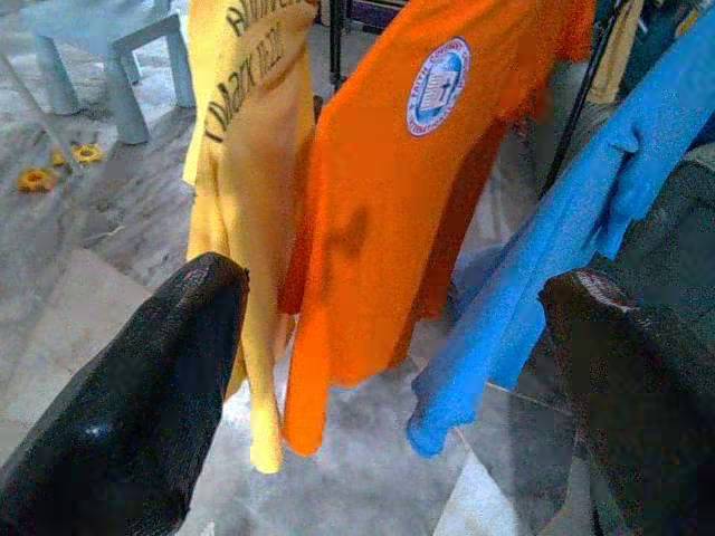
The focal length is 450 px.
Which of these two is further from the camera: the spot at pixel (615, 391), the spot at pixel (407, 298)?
That's the spot at pixel (407, 298).
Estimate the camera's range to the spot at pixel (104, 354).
0.064 m from the camera.
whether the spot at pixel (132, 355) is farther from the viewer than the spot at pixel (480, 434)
nope
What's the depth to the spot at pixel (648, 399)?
It's 0.070 m away.
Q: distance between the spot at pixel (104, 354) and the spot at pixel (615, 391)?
Roughly 0.082 m in a straight line.
